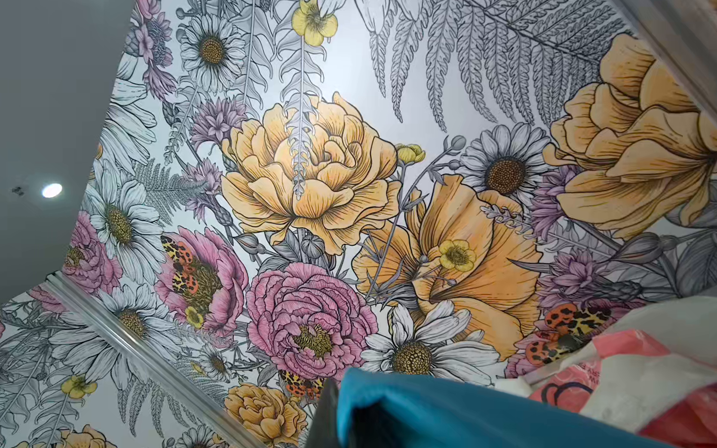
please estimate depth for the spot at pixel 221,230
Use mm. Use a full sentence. In camera coordinates, the spot at pixel 221,230 has a depth of 621 mm.
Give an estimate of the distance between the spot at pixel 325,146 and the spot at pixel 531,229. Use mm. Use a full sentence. The actual distance between the spot at pixel 325,146 and the spot at pixel 531,229 is close to 354 mm.
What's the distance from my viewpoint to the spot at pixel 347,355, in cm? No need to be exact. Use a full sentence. Relative to the camera, the spot at pixel 347,355 sits at a depth of 66 cm.
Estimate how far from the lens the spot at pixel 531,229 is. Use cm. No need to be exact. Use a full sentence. From the viewpoint of this photo, the spot at pixel 531,229 is 47 cm away.
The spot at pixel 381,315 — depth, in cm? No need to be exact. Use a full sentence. The depth of the spot at pixel 381,315 is 60 cm.
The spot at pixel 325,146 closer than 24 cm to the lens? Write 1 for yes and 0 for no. 0
